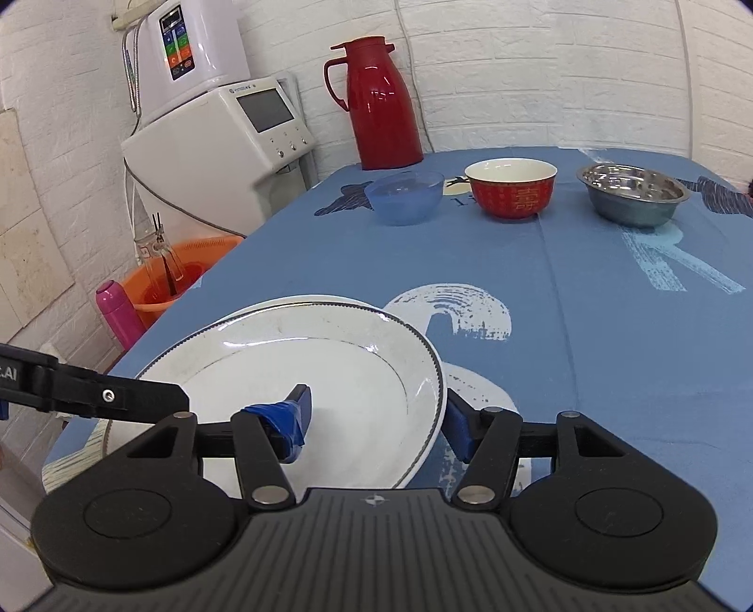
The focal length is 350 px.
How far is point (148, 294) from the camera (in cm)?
73.1
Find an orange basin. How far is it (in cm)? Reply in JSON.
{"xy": [180, 272], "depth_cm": 72.4}
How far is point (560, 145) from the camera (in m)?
0.660
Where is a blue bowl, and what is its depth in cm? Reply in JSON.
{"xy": [404, 197], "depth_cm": 38.9}
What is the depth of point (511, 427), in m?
0.083
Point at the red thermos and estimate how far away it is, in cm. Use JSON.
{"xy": [380, 103], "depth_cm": 63.1}
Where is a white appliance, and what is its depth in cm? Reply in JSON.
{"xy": [221, 145], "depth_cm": 63.0}
